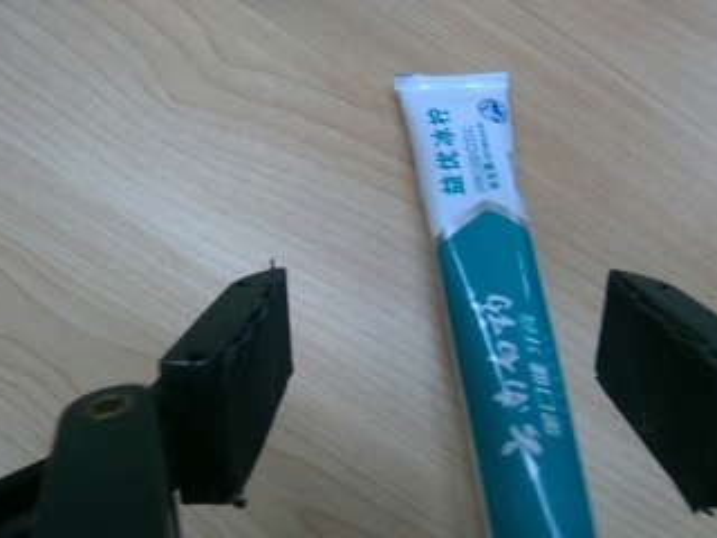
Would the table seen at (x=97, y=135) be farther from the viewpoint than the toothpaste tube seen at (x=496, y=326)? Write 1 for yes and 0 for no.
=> 1
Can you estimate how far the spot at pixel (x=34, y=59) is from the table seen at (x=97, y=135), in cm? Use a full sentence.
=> The table seen at (x=97, y=135) and the spot at pixel (x=34, y=59) sit about 4.2 cm from each other.
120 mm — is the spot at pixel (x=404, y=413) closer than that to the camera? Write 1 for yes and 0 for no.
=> 0
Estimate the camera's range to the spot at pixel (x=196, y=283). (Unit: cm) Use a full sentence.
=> From where the picture was taken, the spot at pixel (x=196, y=283) is about 16.9 cm away.
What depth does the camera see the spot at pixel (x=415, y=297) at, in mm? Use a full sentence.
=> The estimated depth of the spot at pixel (x=415, y=297) from the camera is 169 mm.
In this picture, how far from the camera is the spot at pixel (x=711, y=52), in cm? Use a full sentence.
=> The distance from the camera to the spot at pixel (x=711, y=52) is 21.0 cm.
